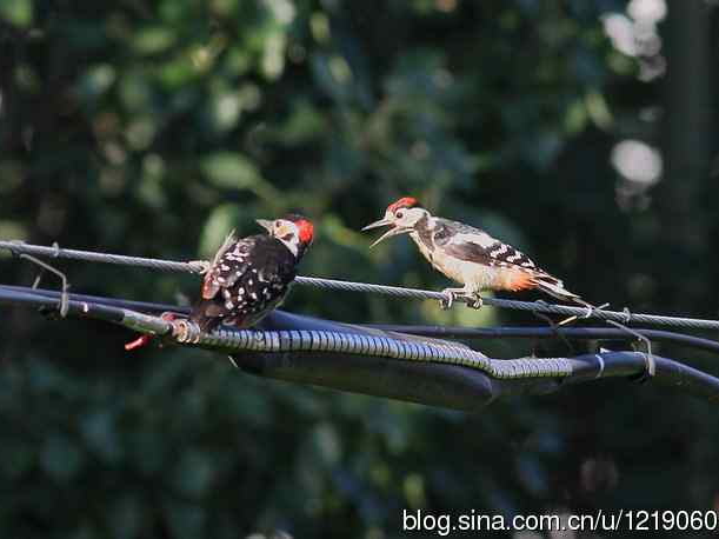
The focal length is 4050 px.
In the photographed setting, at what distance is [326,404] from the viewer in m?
20.3

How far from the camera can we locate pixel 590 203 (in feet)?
95.2

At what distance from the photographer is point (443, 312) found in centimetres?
2055

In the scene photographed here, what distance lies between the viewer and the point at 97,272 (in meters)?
21.6

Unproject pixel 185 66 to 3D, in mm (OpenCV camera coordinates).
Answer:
(-836, -974, 19437)

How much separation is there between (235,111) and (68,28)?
140 cm

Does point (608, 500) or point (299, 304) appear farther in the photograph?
point (608, 500)

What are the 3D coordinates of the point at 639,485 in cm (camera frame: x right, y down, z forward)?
(196, 151, 2839)

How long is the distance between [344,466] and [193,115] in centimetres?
206

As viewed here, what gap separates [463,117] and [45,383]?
4.59 meters

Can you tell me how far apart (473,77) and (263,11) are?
17.6 feet

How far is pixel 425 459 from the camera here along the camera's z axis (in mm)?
22406

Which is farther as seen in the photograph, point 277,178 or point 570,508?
point 570,508

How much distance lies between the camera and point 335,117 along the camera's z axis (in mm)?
20406

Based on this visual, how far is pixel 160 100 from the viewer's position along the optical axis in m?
19.9

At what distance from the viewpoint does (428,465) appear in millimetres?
22469

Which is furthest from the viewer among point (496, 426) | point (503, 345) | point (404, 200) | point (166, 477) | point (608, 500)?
point (608, 500)

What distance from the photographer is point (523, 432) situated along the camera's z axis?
79.6 feet

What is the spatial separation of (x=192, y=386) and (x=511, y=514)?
377cm

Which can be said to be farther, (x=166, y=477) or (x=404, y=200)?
(x=166, y=477)

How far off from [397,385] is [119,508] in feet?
28.9

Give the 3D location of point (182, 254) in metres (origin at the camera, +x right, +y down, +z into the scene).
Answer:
(-0.91, -0.08, 20.84)

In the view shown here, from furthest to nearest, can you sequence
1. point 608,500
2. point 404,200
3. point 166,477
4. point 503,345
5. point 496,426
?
1. point 608,500
2. point 496,426
3. point 166,477
4. point 404,200
5. point 503,345
